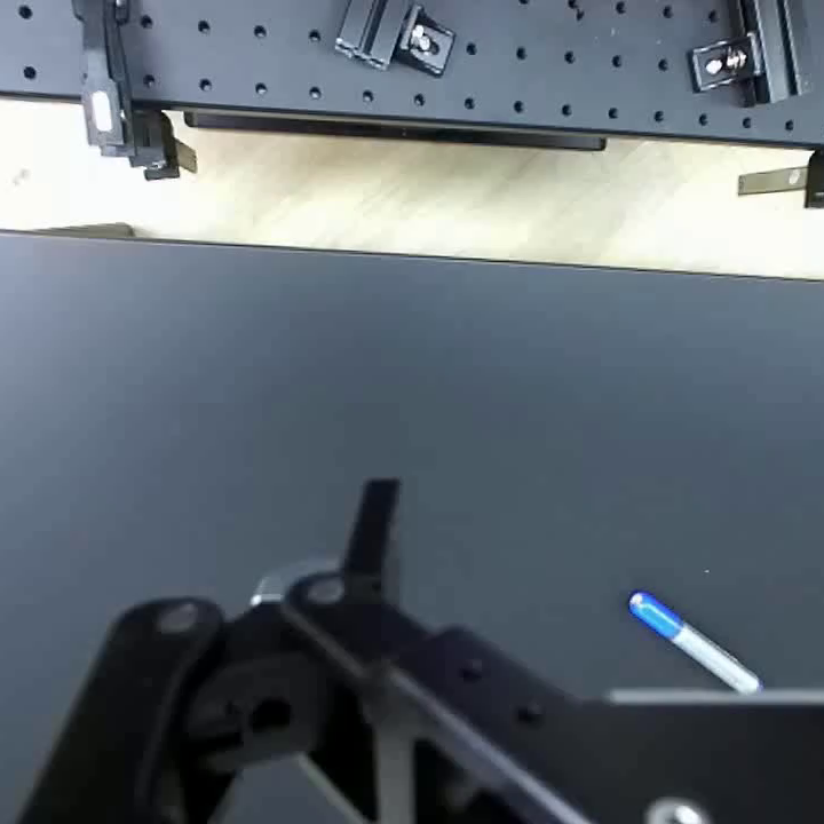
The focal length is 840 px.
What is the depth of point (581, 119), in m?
0.517
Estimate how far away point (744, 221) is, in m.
1.342
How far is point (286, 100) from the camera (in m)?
0.482
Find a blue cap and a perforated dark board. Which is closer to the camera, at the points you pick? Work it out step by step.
Blue cap: at (648, 608), depth ≈ 60.7 cm
Perforated dark board: at (567, 64), depth ≈ 50.8 cm
Depths: 50.8 < 60.7
Answer: perforated dark board
